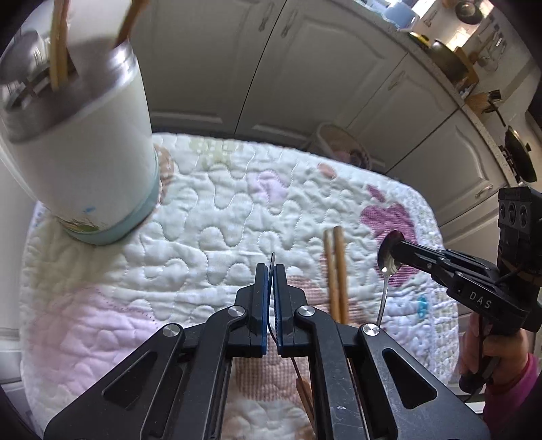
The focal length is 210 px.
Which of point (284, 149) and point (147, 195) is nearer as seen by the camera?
point (147, 195)

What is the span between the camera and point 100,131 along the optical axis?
0.217 feet

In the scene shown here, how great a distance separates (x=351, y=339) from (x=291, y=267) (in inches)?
4.20

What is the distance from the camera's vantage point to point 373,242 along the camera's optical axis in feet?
0.726

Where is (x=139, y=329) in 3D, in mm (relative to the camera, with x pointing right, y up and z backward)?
(-91, -77, -113)

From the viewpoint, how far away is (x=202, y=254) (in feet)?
0.502

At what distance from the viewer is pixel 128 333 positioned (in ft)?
0.353

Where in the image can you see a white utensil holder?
[85, 162]

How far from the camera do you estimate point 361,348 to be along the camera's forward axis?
60mm

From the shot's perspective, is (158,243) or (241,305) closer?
(241,305)

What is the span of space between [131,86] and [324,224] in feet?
0.643

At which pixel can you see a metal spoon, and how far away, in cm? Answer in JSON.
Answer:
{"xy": [390, 259], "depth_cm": 16.8}

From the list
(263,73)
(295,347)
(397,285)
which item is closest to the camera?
(295,347)

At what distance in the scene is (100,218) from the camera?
103mm

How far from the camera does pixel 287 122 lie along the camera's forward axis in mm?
794

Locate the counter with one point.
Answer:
(419, 52)

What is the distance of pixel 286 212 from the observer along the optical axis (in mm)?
195

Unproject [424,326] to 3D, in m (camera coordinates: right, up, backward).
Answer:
(0.212, -0.143, -0.197)

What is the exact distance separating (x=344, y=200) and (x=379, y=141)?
2.943 ft

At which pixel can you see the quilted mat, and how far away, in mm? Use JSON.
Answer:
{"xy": [217, 203], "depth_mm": 175}

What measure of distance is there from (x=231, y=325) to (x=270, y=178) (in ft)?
0.510
